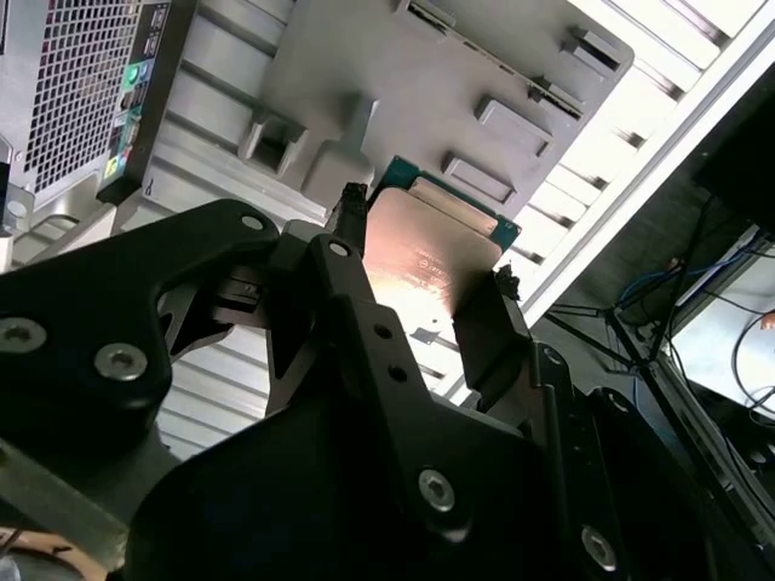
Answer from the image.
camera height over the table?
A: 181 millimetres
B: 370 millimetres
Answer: B
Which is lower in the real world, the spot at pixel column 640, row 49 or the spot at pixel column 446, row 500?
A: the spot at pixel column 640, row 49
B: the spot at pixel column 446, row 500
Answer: A
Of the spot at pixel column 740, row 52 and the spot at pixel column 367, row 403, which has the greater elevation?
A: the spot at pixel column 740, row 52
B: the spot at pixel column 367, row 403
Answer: B
